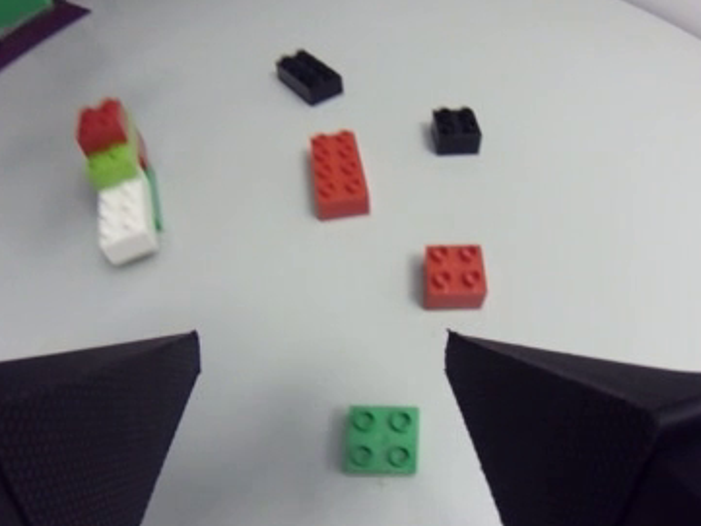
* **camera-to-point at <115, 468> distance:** 6.9 cm
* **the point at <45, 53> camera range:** 51.7 cm
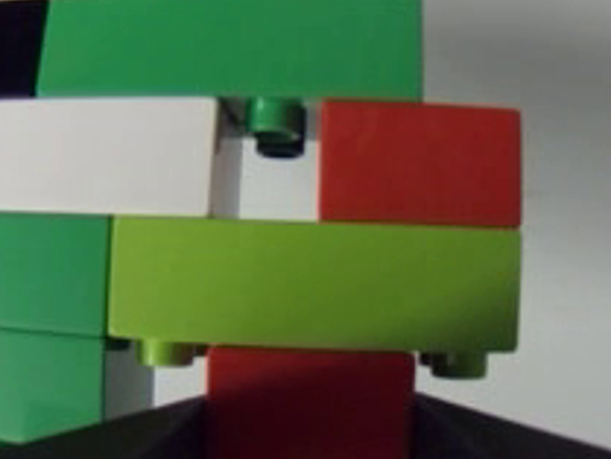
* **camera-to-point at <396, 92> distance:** 10.2 cm
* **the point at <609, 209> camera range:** 20.7 cm
